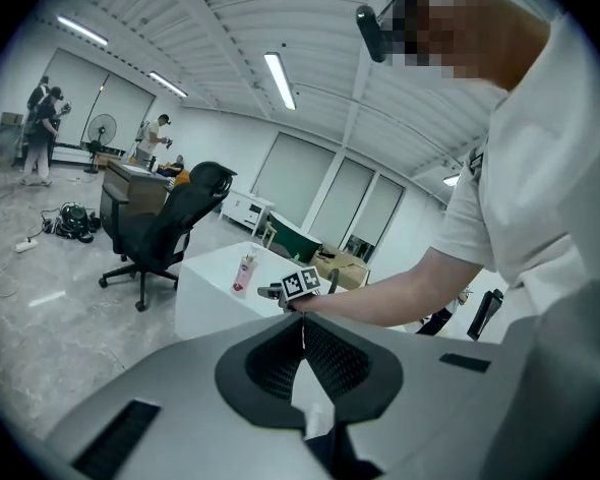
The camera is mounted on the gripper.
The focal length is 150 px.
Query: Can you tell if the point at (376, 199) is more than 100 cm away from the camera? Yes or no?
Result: yes
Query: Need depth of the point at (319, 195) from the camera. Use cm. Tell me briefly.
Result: The point at (319, 195) appears at a camera distance of 340 cm.
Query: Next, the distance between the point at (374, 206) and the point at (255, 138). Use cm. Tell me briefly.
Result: distance from the point at (374, 206) to the point at (255, 138) is roughly 333 cm
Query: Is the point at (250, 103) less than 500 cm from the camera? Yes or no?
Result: yes
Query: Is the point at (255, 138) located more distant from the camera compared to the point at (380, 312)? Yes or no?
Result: yes
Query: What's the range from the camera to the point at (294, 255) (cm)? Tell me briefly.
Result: The point at (294, 255) lies at roughly 294 cm from the camera.
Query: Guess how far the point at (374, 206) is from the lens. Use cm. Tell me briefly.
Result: Measured from the camera, the point at (374, 206) is 329 cm away.
